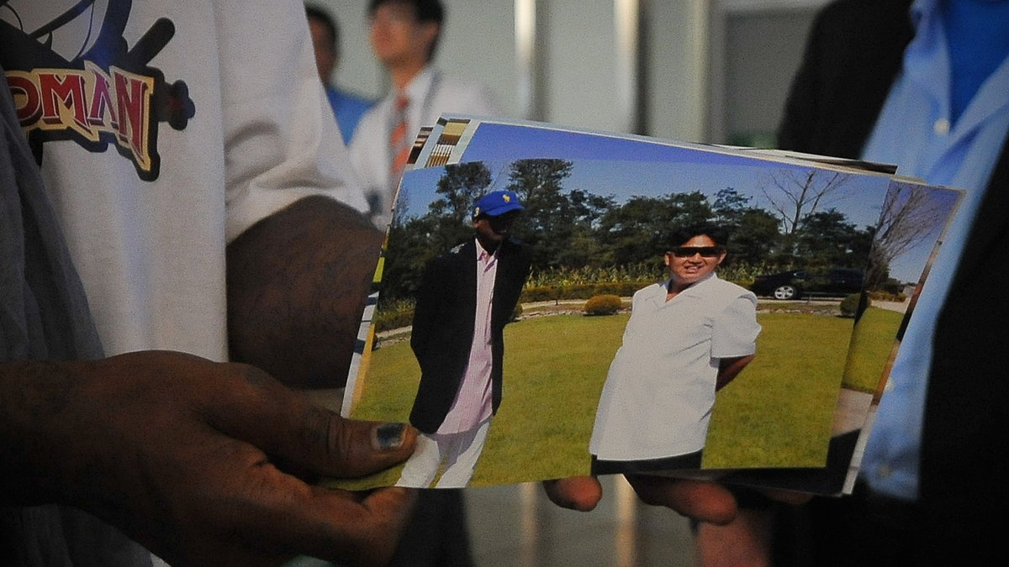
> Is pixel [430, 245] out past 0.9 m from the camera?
No
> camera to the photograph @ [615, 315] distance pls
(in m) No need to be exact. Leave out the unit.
0.38
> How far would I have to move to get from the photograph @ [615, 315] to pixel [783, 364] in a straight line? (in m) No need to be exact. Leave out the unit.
0.05
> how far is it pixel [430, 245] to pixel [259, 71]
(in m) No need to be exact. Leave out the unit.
0.12
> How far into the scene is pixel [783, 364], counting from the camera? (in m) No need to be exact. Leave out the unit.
0.40
